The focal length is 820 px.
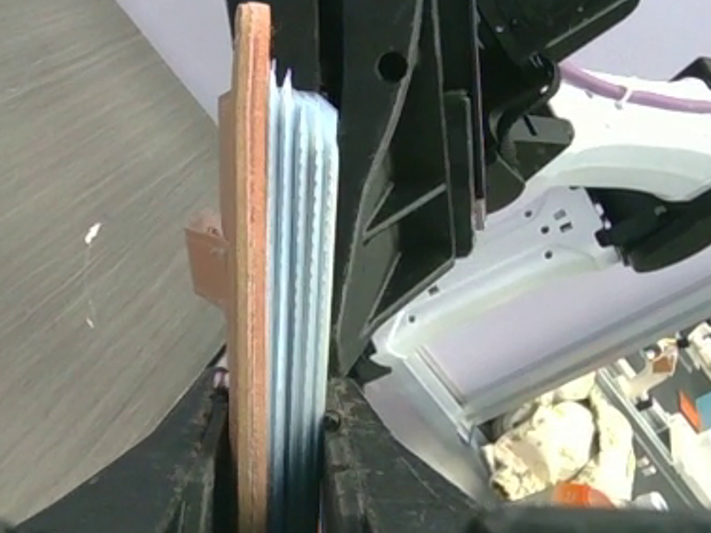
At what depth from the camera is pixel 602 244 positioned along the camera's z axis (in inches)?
22.94

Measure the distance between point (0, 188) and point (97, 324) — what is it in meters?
0.131

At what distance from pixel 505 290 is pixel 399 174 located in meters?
0.387

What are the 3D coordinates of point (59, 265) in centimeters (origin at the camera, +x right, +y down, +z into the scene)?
(-23.5, -0.1, 63.2)

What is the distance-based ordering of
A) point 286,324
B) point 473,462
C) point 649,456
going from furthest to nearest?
point 649,456
point 473,462
point 286,324

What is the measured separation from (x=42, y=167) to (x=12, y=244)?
96 mm

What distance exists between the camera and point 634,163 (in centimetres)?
46.0

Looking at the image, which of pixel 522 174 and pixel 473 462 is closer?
pixel 522 174

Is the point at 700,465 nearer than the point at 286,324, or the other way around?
the point at 286,324

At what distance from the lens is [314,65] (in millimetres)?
215

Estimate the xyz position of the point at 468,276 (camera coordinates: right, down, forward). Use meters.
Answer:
(0.082, 0.008, 0.613)

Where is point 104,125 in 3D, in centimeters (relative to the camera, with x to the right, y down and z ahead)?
(-24.0, -13.4, 76.4)

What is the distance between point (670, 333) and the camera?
91.3 centimetres

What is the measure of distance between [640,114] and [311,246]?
0.382m

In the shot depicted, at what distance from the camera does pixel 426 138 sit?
234 mm

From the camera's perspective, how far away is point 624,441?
3.594 feet

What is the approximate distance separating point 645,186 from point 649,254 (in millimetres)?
89

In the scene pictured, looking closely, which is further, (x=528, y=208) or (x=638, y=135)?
(x=528, y=208)

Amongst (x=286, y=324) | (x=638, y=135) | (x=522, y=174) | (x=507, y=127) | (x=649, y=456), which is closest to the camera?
(x=286, y=324)

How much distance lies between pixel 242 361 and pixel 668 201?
0.476 m

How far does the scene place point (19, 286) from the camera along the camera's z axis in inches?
23.23

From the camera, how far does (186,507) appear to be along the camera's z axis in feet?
0.267

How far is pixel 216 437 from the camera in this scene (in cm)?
10.5
